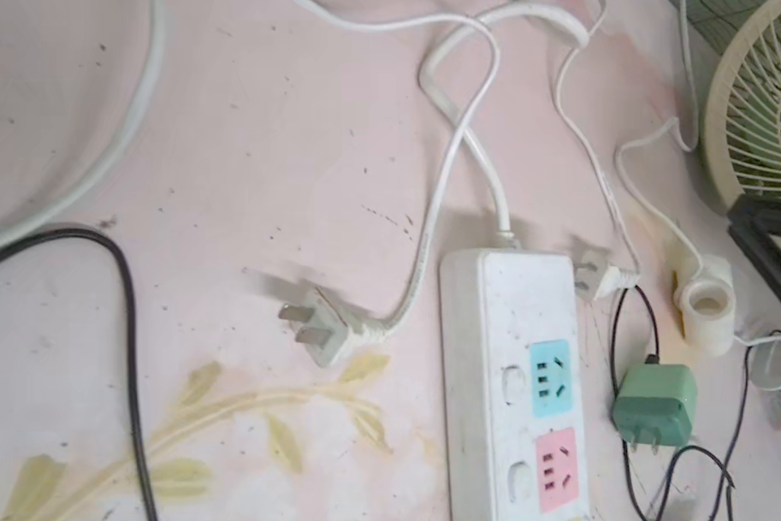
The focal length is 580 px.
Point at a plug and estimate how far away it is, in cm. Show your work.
Position in the image: (331, 328)
Opposite edges: (308, 295), (350, 351)
Size in pixels = √((350 − 308)² + (351 − 295)²) = 70 px
Actual size ≈ 2.9 cm
Depth = focal length × actual size ÷ size in pixels = 580 × 2.9 ÷ 70 = 24.0 cm
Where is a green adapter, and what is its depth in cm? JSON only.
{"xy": [656, 399], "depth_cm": 36.4}
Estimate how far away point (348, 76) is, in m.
0.264
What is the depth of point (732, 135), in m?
0.485
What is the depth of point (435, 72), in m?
0.301
